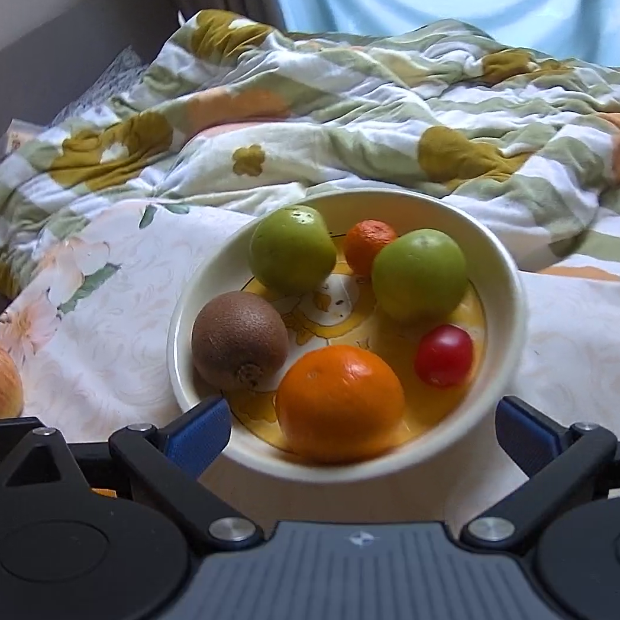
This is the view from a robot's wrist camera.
Input: Would the cherry tomato located at <443, 353> slide through a gap that the round orange located at <339, 401> only barely fits through?
Output: yes
Input: With the camera held level facing south, which way from centre lies the cherry tomato located at <443, 353>, east or west?
Output: west
Input: Pulling a string tight with the kiwi located at <240, 335> as the anchor and the cherry tomato located at <443, 353> as the far end, which way does it stretch in the image, right or left?
Output: right
